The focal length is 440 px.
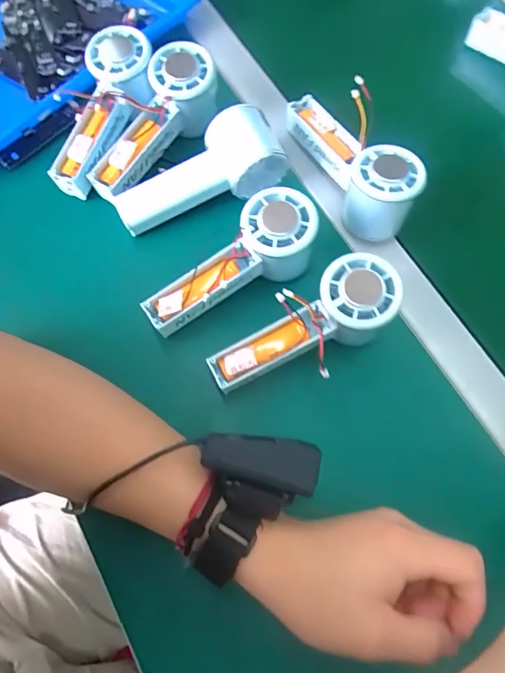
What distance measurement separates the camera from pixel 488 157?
23.17 inches

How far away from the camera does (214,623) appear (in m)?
0.28

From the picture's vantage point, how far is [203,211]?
40.2cm

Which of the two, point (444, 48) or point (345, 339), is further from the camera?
point (444, 48)

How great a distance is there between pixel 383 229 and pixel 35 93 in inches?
14.38

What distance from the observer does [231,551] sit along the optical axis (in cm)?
25.5

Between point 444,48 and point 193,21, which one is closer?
point 193,21

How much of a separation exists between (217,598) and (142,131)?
37.7cm

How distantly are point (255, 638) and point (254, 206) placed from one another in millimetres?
295

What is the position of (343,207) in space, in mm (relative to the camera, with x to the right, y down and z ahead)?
(80, -114, 392)

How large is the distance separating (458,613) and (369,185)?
28.8cm

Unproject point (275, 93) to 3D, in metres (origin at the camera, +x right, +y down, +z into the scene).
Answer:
(0.024, -0.254, 0.462)

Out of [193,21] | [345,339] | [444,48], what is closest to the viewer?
[345,339]

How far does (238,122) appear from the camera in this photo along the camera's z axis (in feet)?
1.22

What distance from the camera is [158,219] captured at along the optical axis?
38.1 cm

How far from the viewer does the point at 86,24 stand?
454 millimetres

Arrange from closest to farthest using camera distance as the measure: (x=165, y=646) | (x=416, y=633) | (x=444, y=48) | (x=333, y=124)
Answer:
(x=416, y=633)
(x=165, y=646)
(x=333, y=124)
(x=444, y=48)

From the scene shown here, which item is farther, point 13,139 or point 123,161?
point 13,139

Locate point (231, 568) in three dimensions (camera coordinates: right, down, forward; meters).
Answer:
(-0.012, 0.136, 0.259)

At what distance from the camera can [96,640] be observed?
17.84 inches

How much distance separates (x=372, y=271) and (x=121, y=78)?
0.28 metres

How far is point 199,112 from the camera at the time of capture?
16.14 inches

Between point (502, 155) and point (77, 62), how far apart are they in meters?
0.51
